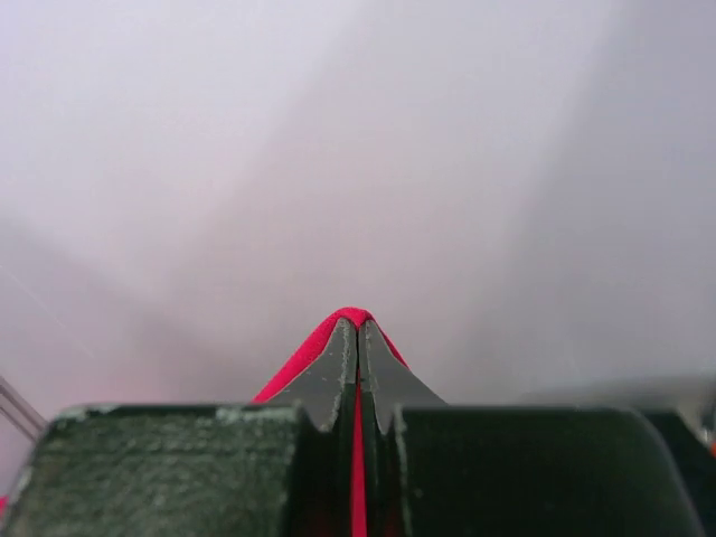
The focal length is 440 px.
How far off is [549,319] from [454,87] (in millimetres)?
341

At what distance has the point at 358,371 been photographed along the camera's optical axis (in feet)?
0.326

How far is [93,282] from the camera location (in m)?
0.636

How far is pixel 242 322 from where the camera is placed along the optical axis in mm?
657

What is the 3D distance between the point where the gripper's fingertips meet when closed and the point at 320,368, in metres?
0.050

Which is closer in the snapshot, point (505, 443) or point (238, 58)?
point (505, 443)

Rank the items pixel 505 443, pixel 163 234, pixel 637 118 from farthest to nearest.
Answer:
pixel 163 234 → pixel 637 118 → pixel 505 443

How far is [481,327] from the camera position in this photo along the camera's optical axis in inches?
24.42

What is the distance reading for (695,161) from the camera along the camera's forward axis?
0.456 m

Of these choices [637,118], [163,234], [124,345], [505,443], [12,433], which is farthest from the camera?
[12,433]

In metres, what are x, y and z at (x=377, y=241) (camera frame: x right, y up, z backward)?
(0.019, 0.040, -0.551)

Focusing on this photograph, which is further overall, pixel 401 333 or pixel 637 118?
pixel 401 333

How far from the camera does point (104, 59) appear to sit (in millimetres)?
448

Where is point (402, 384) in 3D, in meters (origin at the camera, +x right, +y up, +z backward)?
(0.008, -0.023, -0.090)

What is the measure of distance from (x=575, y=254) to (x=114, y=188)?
22.67 inches

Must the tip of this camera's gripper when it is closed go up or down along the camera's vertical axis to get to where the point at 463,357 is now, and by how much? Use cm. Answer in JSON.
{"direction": "down", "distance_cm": 10.7}

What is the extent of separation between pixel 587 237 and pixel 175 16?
506mm

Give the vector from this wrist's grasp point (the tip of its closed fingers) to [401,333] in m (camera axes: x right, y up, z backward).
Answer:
(0.058, -0.069, -0.493)

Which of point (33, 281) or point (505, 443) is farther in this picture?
point (33, 281)

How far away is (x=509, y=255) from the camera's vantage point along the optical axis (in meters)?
0.546

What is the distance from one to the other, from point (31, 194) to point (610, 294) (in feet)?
2.485

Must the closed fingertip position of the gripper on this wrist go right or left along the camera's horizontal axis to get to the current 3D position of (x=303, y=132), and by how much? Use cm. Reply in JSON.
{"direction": "left", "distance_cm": 6.2}

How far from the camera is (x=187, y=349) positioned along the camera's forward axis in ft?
2.309

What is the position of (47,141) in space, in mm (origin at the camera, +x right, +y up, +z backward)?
(-371, 155, -509)

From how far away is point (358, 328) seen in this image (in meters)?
0.135

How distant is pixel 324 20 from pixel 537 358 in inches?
20.69

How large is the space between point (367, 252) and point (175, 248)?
260 mm
